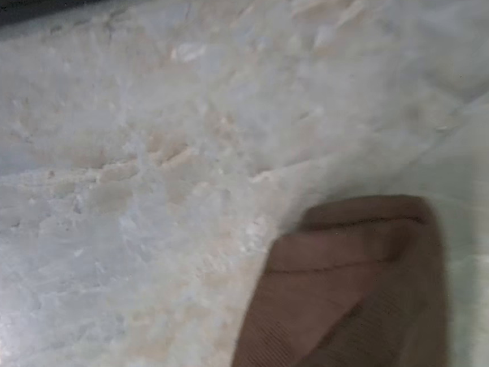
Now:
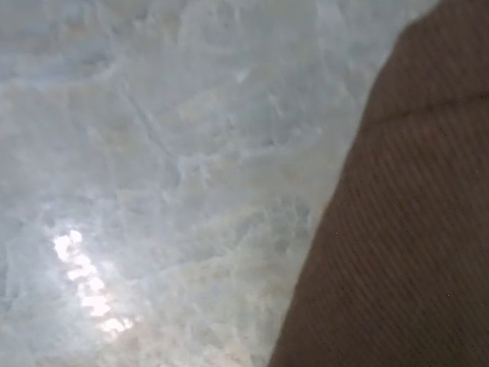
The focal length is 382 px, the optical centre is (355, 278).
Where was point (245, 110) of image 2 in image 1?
[81, 269]
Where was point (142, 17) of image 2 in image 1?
[16, 225]
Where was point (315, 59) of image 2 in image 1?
[122, 244]
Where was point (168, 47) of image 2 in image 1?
[32, 239]
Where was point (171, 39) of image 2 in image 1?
[34, 235]
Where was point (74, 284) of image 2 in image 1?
out of view
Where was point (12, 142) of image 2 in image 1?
out of view
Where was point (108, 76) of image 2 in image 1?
out of view
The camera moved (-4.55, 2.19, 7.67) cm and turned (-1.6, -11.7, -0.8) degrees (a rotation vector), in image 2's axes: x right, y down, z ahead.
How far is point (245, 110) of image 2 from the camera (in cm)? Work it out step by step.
Match in image 1: (81, 269)
Lens distortion: small, but non-square pixels can throw off triangulation
Depth ~ 7.3 cm
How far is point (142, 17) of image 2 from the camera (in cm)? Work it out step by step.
Match in image 1: (16, 225)
Lens distortion: small, but non-square pixels can throw off triangulation
Depth ~ 6.8 cm
